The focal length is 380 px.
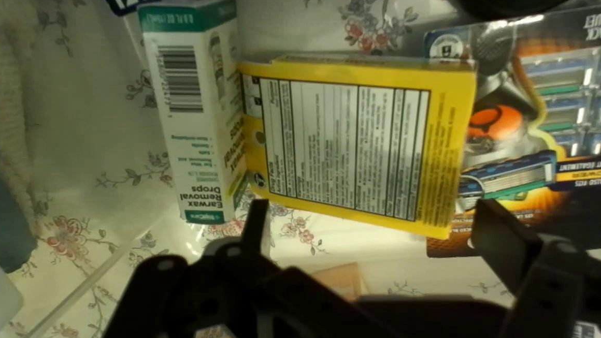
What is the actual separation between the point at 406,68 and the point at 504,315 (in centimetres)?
9.6

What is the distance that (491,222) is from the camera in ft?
0.47

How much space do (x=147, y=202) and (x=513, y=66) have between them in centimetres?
21.5

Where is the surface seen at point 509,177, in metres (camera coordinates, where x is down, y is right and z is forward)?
(0.004, 0.107, 0.194)

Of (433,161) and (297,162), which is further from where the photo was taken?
(297,162)

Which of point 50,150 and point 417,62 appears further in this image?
point 50,150

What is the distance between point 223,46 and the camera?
6.44 inches

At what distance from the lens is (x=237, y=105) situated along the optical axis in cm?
18.6

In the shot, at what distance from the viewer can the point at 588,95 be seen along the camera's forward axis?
17.1 centimetres

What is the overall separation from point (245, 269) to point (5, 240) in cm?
20.0

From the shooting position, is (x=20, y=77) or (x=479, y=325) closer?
(x=479, y=325)

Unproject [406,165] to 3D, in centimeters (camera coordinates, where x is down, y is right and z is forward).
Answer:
(-0.2, 4.6, 16.6)

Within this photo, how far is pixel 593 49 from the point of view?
0.16m

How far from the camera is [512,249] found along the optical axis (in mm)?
131

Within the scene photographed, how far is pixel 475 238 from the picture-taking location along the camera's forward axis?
0.16 meters

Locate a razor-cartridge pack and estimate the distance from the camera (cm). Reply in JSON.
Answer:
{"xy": [538, 143], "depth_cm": 18.3}

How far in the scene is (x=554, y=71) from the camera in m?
0.17

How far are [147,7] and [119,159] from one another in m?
0.11
